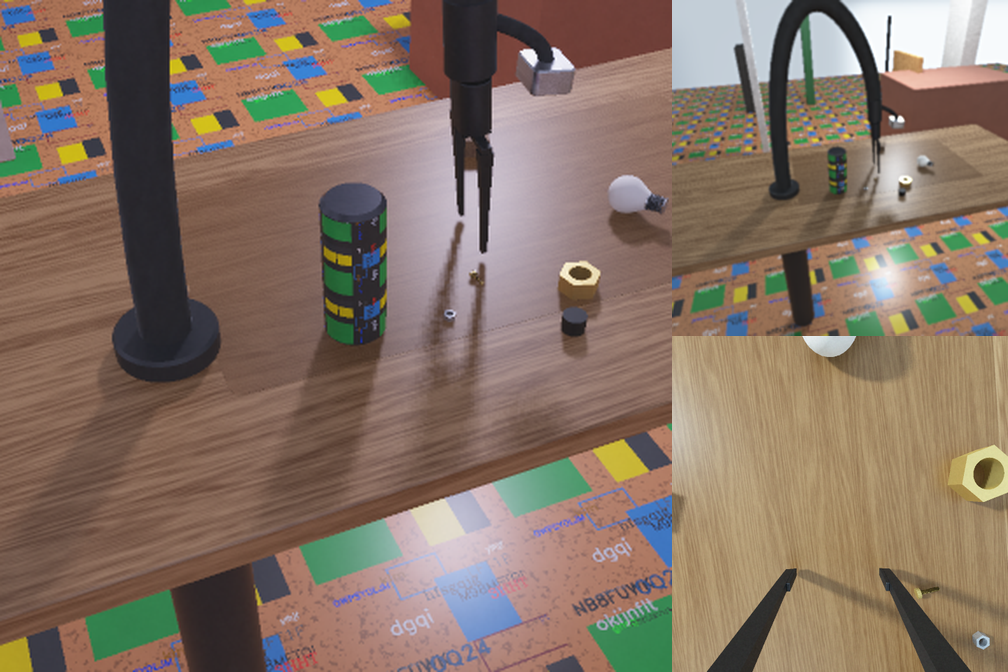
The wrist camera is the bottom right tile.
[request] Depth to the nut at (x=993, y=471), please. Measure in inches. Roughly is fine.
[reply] The camera is 6 inches from the nut at (x=993, y=471).
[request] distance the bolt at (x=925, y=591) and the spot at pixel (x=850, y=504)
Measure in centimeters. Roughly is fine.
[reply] Approximately 8 centimeters.
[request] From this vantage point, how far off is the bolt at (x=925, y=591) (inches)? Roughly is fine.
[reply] I'd say 6 inches.
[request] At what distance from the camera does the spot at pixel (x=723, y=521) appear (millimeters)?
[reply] About 145 millimeters from the camera.
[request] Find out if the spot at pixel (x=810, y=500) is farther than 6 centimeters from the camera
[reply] Yes
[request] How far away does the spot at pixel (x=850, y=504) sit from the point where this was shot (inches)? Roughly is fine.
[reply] Maybe 6 inches.
